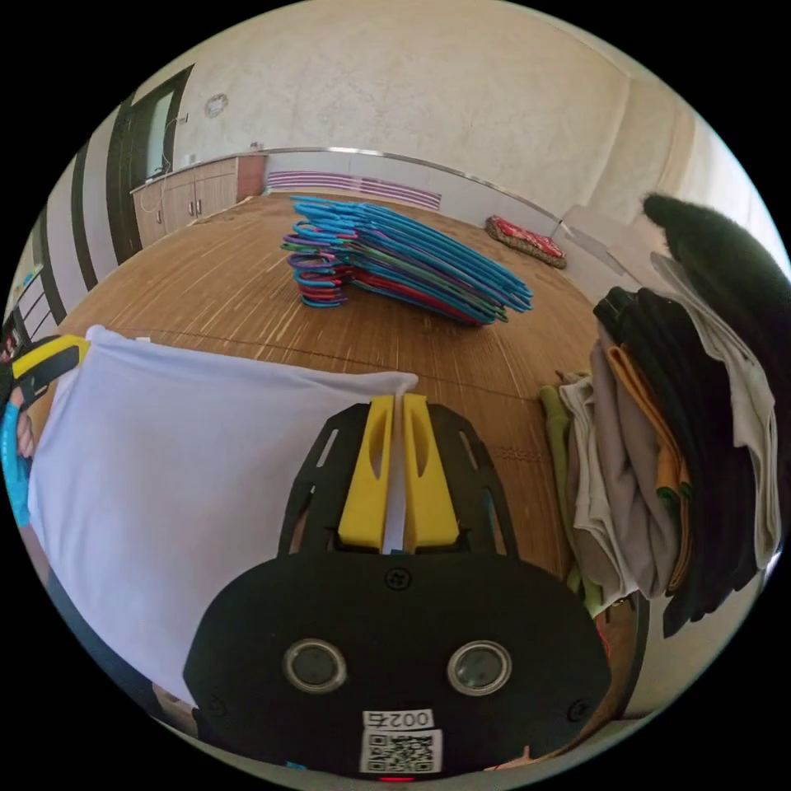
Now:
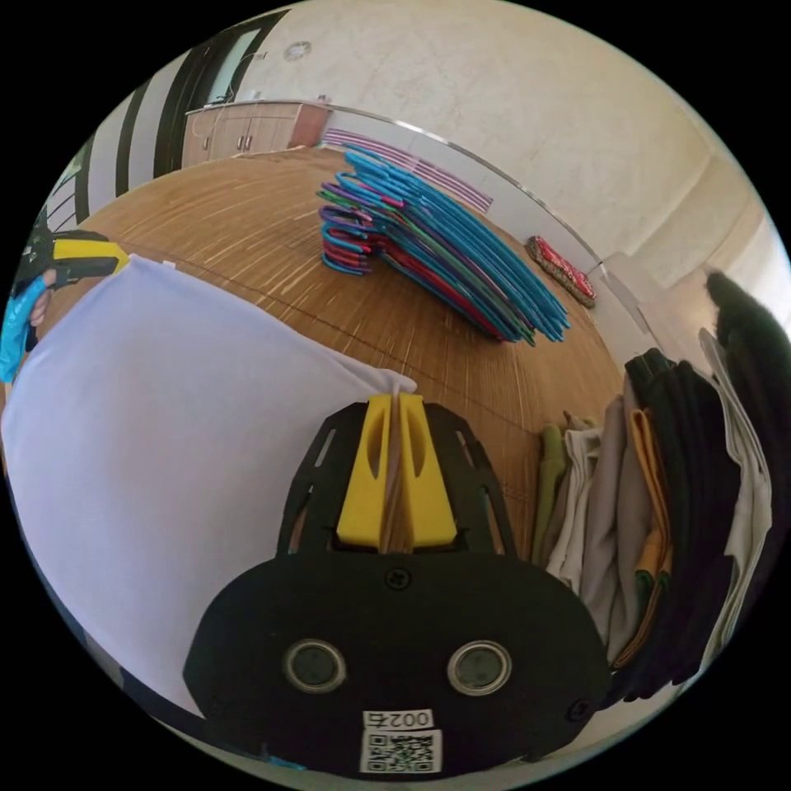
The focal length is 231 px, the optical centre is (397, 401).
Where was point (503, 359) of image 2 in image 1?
[486, 342]
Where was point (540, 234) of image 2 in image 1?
[496, 213]
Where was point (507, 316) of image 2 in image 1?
[475, 303]
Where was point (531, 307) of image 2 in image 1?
[494, 289]
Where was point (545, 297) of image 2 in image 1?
[503, 275]
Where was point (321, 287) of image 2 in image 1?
[308, 325]
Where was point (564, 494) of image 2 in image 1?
[574, 444]
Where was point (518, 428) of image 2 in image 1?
[516, 398]
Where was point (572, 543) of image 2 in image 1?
[593, 485]
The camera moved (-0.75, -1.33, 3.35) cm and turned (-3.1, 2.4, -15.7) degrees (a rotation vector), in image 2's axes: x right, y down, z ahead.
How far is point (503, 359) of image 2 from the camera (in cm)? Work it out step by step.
Same point in image 1: (486, 342)
Lens distortion: small
Corrected for the turn = (486, 342) rotated by (3.1, -2.4, 15.7) degrees = (490, 355)
Disparity in x = 490 - 503 = -13 px
Pixels from centre = 490 - 397 = 93 px
Depth = (focal length * move right - pixels from centre * move ahead) / disparity = (231 * (-0.75) - 93 * 3.35) / (-13) = (-173.25 - 311.55) / (-13) = -484.8 / (-13) = 37.3 cm
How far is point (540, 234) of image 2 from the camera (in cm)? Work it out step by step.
Same point in image 1: (496, 213)
Lens distortion: too large to triangulate
Depth ~ 128.7 cm
